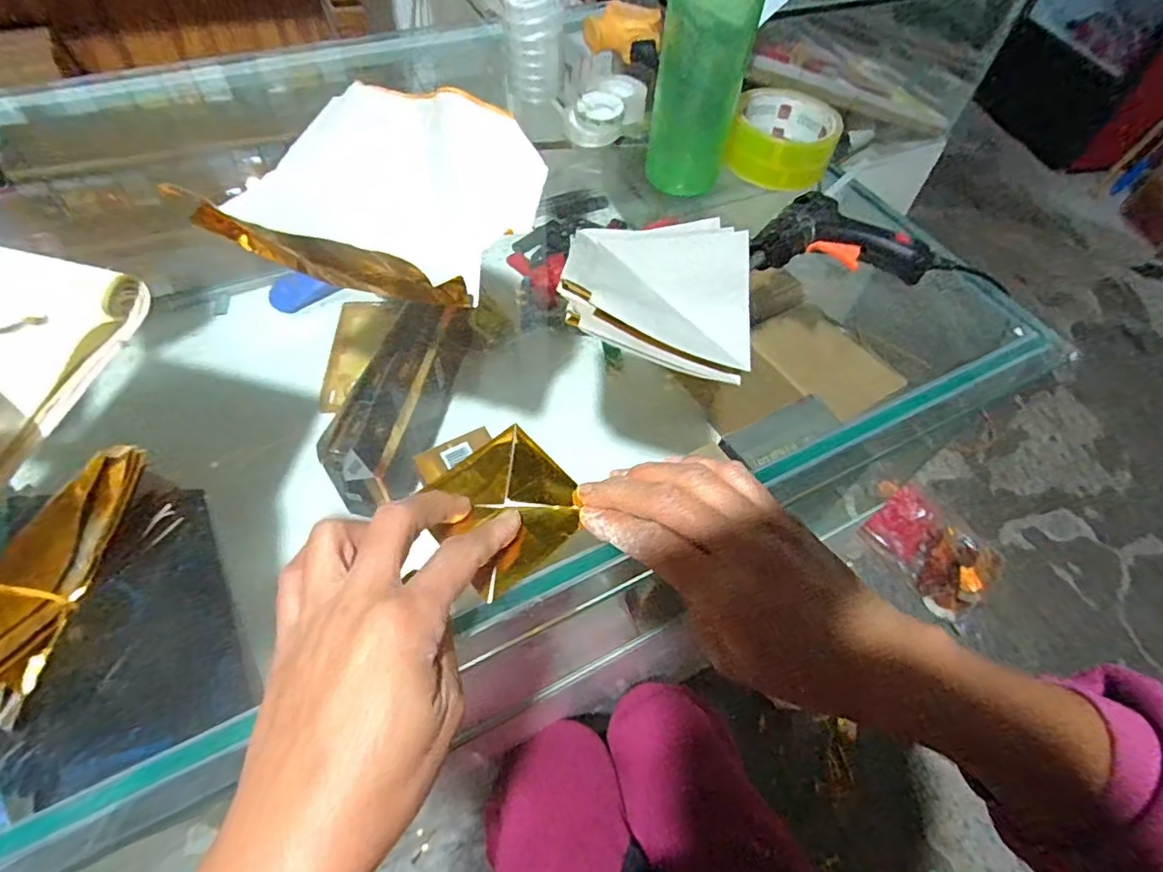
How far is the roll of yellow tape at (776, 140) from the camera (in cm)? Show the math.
Edges: (732, 125), (833, 155)
Actual size ≈ 8.7 cm
Size in pixels = sqrt((833 - 732)^2 + (155 - 125)^2) = 105 px
Focal length ≈ 580 px
Depth = focal length * actual size / size in pixels = 580 * 8.7 / 105 = 48.1 cm
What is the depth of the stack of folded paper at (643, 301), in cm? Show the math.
Edges: (558, 291), (749, 291)
Actual size ≈ 11.9 cm
Size in pixels = 749 - 558 = 191 px
Depth = focal length * actual size / size in pixels = 580 * 11.9 / 191 = 36.1 cm
